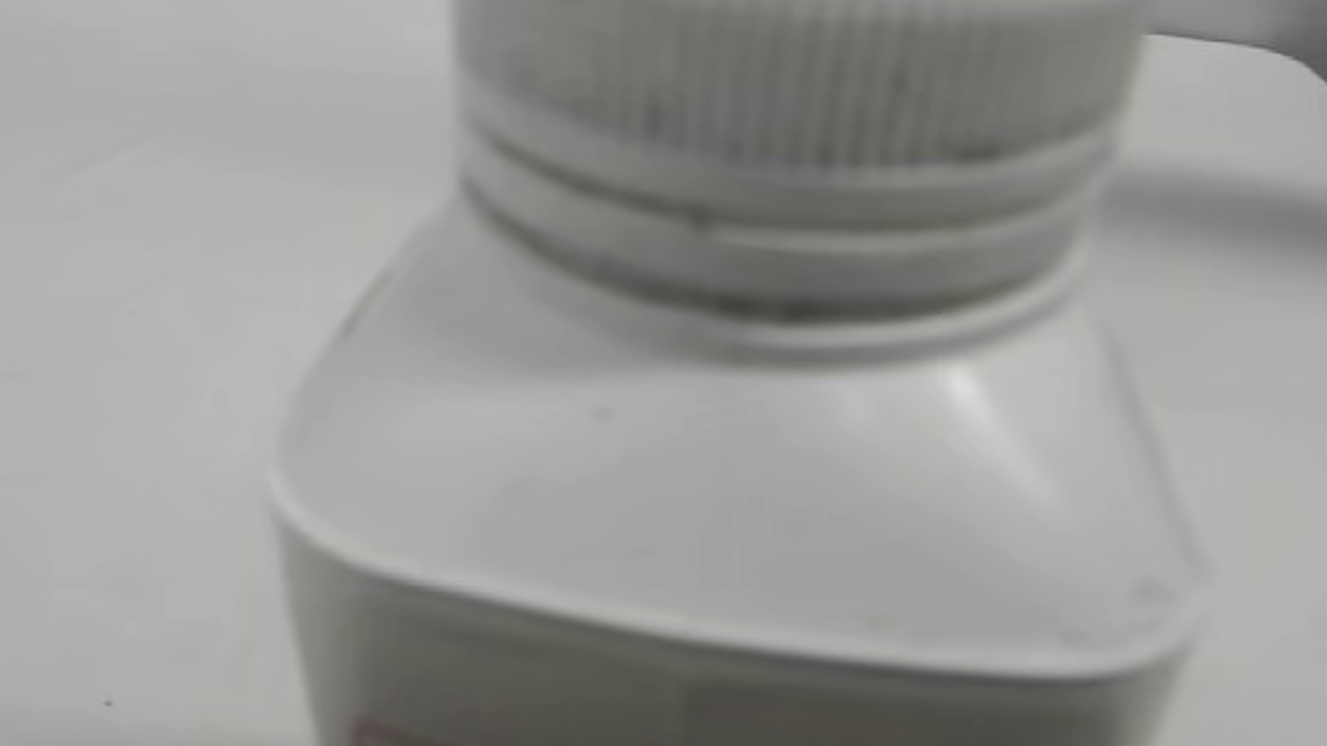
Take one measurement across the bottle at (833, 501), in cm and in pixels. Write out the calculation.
Physical span ≈ 17.4 cm
Edge pixels: (276, 501), (1174, 501)
Span in the image = 1174 - 276 = 898 px
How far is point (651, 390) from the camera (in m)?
0.237
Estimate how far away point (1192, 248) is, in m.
0.334
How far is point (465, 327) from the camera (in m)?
0.255
